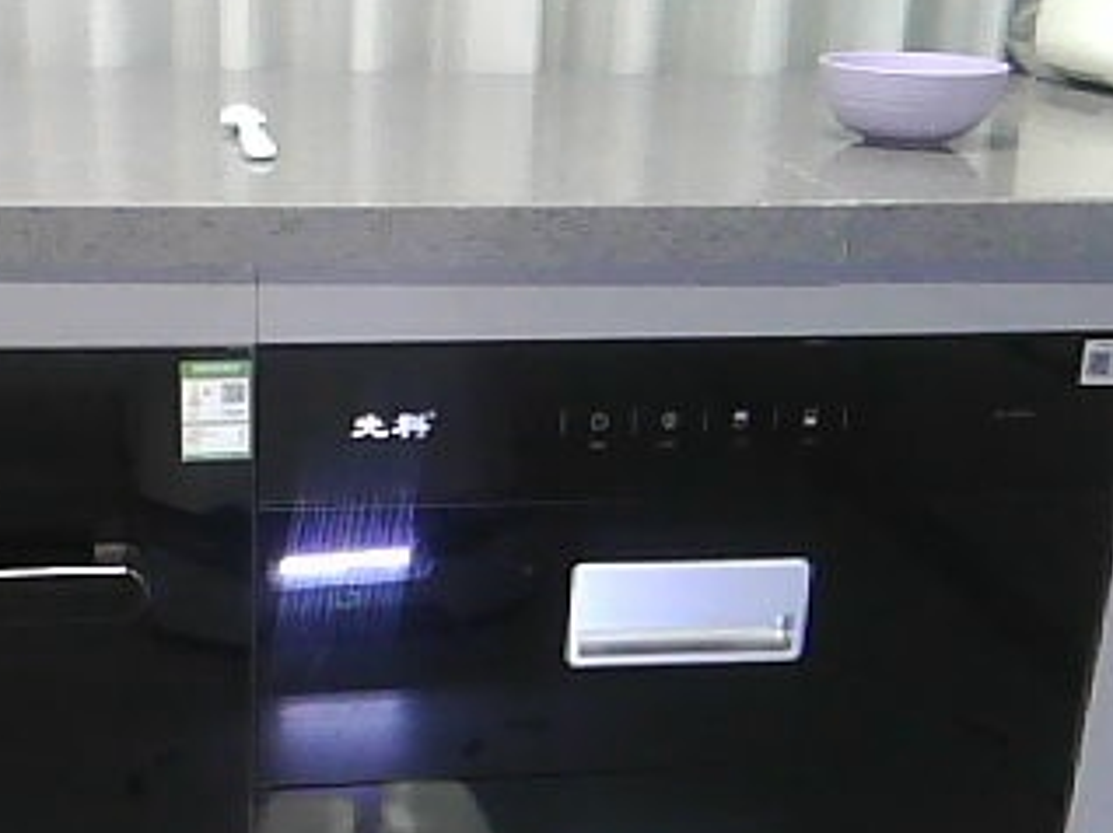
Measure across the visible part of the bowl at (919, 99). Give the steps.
Real size: about 11.6 cm
Endpoints: (827, 99), (995, 99)
Size in the image = 995 - 827 = 168 px
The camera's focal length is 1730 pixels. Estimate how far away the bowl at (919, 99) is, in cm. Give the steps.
Distance = focal length * real size / size in the image = 1730 * 11.6 / 168 = 119.5 cm
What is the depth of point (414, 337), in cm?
107.6
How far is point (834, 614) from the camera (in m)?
1.146
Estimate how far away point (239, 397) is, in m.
1.076
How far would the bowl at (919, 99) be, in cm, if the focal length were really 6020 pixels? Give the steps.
Distance = focal length * real size / size in the image = 6020 * 11.6 / 168 = 415.7 cm
